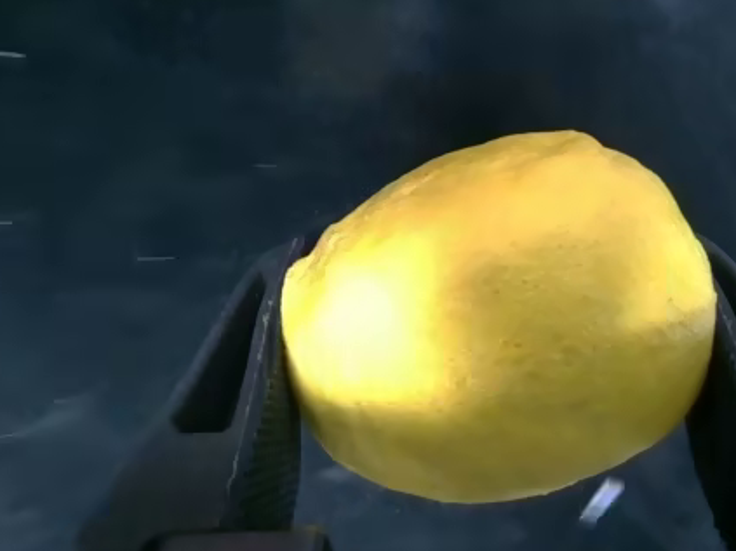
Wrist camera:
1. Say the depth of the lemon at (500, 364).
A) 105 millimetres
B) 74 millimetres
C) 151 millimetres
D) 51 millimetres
B
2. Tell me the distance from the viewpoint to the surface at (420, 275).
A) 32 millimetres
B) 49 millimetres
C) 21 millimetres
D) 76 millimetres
D
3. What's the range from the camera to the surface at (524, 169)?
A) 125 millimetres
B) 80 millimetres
B
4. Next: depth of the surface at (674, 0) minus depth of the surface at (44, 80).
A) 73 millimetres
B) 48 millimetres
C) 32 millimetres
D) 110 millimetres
B
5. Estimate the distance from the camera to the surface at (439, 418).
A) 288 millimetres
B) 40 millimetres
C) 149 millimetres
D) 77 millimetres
D
